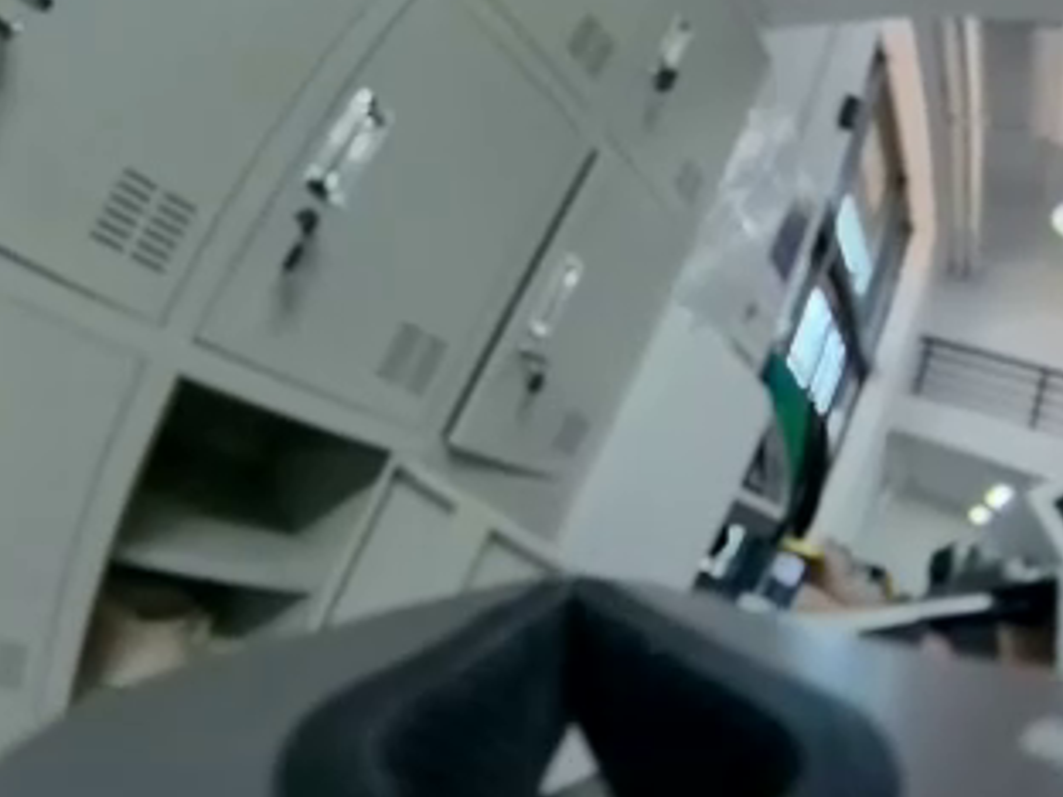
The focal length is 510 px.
Lengthwise, the locker at pixel (x=594, y=257) comes in at around 42.5 cm.
The locker at pixel (x=594, y=257) sits 67.6 cm from the camera.
